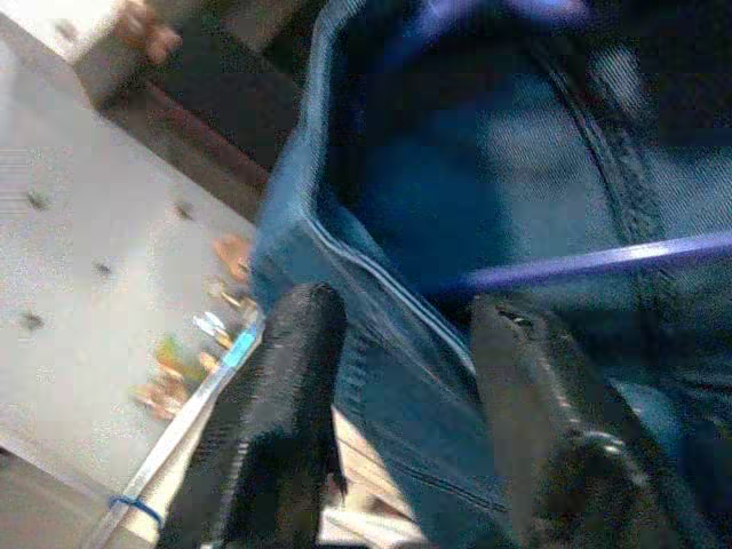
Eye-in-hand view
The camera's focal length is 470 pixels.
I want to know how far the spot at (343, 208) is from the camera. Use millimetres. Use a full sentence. From where the picture was taken, the spot at (343, 208) is about 120 millimetres away.
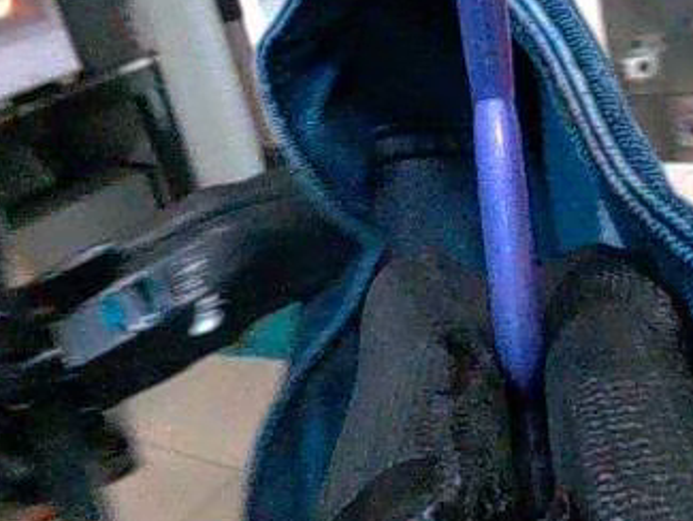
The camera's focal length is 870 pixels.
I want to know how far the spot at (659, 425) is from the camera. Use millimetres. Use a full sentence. From where the picture was taken, the spot at (659, 425) is about 61 millimetres away.
